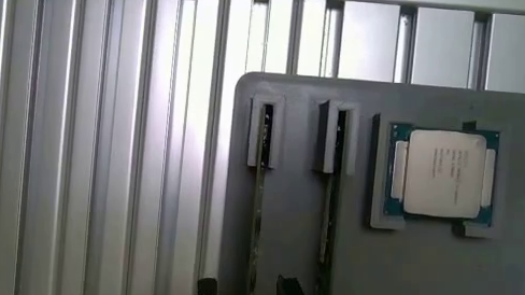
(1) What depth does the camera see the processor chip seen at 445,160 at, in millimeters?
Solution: It's about 206 millimeters away.
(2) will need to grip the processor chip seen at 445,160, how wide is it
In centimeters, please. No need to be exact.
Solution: 4 centimeters or so.
